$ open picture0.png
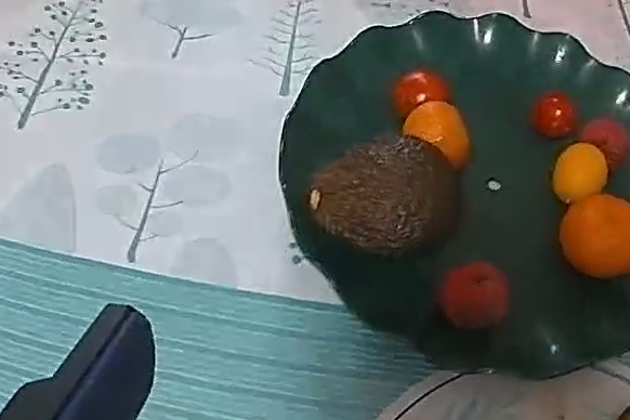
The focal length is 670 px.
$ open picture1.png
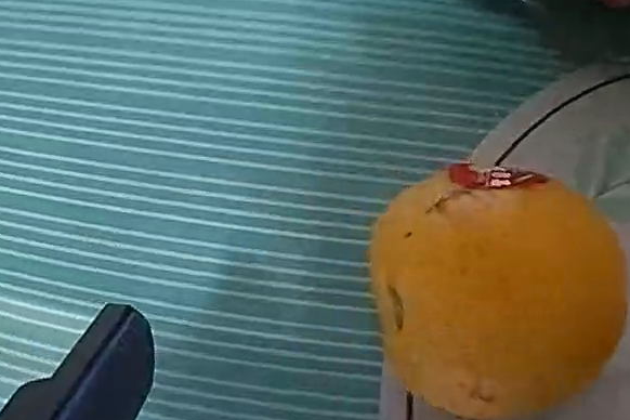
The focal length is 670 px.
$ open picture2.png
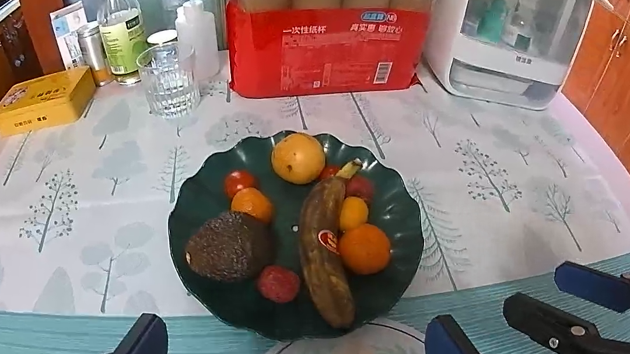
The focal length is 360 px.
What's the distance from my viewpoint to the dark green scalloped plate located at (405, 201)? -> Approximately 35.1 cm.
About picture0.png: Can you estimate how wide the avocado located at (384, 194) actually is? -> Looks like 6.7 cm.
